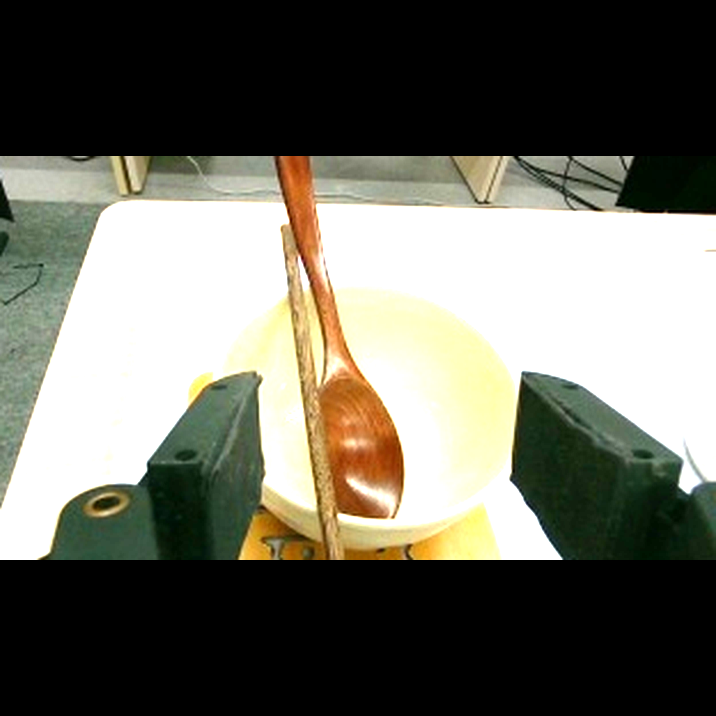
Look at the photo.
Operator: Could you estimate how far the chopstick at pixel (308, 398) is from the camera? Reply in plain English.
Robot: It's 17.4 centimetres away.
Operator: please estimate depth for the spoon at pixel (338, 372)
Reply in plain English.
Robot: 21.9 centimetres or so.
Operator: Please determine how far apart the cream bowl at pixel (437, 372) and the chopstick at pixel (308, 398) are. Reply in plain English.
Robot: It comes to 8.6 centimetres.
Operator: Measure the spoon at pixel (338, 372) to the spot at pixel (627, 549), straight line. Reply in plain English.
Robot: Estimated: 15.7 centimetres.
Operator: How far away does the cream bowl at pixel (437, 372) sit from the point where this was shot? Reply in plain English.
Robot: The cream bowl at pixel (437, 372) sits about 24.0 centimetres away.
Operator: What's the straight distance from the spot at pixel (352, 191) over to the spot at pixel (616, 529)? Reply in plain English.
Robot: It comes to 179.7 centimetres.
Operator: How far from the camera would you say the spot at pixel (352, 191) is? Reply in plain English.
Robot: 176.0 centimetres or so.
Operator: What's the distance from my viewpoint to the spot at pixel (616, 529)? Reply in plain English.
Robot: Estimated at 7.0 centimetres.
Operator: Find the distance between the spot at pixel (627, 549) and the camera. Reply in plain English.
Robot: Somewhere near 7.0 centimetres.
